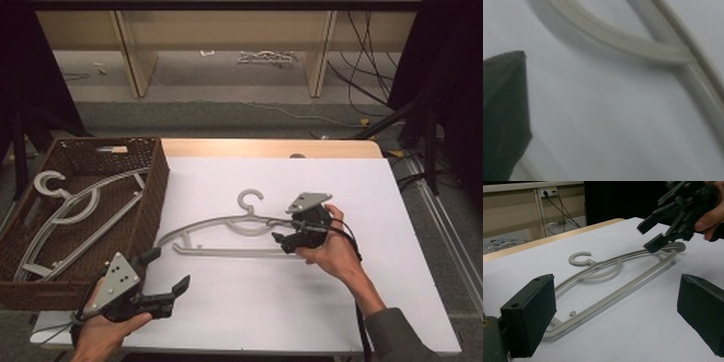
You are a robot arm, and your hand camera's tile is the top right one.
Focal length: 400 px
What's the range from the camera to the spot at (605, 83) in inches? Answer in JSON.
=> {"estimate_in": 6.7}
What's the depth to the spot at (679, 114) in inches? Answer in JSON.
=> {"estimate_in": 6.7}
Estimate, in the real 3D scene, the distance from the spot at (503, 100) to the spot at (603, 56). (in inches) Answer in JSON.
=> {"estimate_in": 3.8}
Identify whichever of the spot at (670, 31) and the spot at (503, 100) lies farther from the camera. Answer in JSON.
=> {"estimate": "spot at (670, 31)"}
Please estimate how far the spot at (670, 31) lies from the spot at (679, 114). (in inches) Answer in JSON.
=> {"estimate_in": 1.5}
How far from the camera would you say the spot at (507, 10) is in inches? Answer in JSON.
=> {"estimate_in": 7.1}
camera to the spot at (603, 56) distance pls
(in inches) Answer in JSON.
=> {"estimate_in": 6.9}
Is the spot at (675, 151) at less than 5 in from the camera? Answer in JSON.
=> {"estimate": false}
